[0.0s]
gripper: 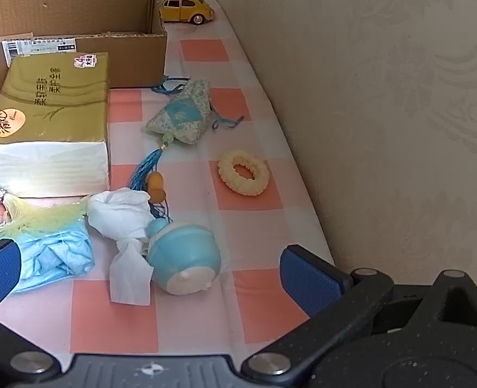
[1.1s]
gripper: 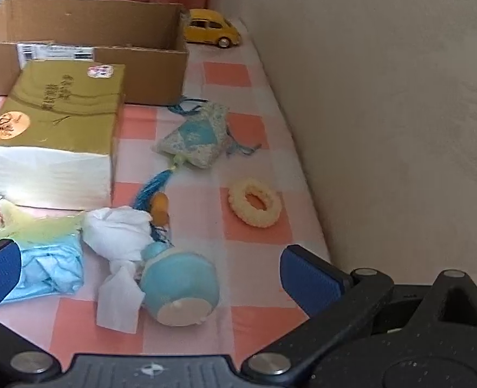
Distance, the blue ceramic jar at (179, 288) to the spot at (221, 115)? 196 millimeters
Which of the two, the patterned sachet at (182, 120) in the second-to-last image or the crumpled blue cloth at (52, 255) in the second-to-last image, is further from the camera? the patterned sachet
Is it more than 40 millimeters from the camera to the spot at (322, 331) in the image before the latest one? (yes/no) yes
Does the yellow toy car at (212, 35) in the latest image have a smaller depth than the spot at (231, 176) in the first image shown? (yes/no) no
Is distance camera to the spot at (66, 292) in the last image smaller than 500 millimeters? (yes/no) yes
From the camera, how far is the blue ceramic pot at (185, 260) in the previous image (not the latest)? 239 millimeters
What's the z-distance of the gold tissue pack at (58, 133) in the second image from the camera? 253 millimeters
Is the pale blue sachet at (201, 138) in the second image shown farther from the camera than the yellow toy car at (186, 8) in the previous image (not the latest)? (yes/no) no
